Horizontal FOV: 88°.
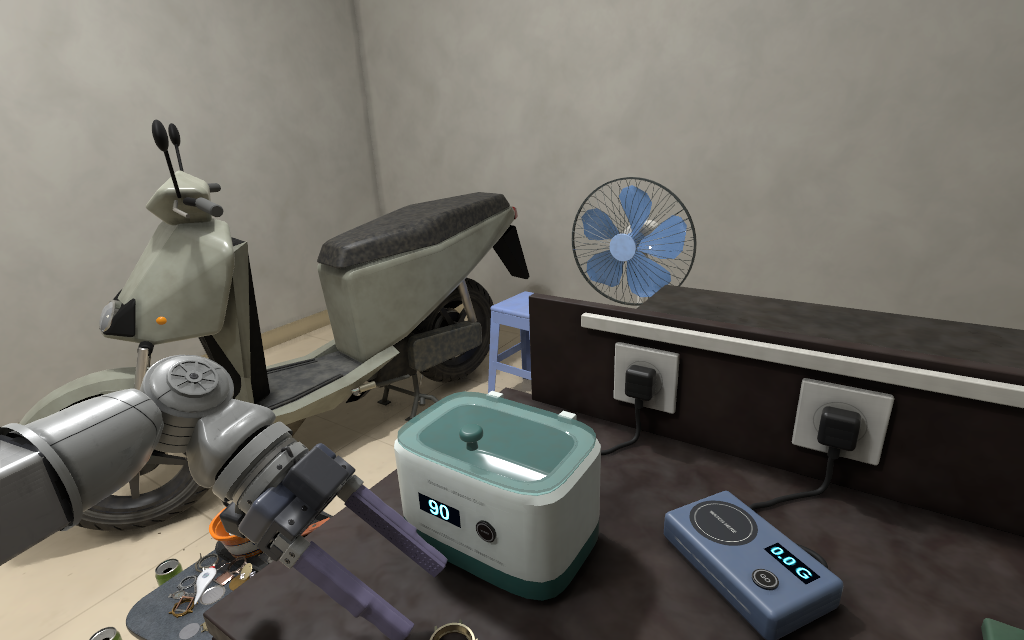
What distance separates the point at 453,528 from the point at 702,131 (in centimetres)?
229.2

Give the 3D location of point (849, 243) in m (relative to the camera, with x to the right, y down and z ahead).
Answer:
(1.381, -0.313, 2.168)

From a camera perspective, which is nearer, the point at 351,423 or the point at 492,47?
the point at 351,423

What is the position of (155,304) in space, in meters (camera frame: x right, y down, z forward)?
(-1.009, -0.044, 1.500)

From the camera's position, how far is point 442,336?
2.250 metres

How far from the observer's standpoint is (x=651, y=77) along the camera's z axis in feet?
7.816

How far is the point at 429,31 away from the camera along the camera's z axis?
2937 millimetres

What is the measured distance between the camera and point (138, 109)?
233.3 centimetres

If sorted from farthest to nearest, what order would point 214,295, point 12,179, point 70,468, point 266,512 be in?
1. point 12,179
2. point 214,295
3. point 266,512
4. point 70,468

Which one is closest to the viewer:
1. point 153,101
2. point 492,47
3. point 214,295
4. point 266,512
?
point 266,512

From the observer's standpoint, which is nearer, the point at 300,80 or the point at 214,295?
the point at 214,295

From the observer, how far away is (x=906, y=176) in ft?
6.561

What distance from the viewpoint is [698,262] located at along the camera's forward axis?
8.298 feet

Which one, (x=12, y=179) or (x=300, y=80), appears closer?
(x=12, y=179)

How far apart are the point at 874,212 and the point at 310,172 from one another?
2830 mm

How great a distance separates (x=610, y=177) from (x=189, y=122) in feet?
6.679

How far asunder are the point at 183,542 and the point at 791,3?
111.60 inches

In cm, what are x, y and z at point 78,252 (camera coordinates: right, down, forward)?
(-182.8, -28.5, 223.5)

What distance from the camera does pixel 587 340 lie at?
2.400 ft

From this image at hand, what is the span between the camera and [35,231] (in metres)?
2.108

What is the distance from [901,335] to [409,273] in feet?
5.081

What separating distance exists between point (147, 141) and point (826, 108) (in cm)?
288.2

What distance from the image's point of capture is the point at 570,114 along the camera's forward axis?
2644 millimetres
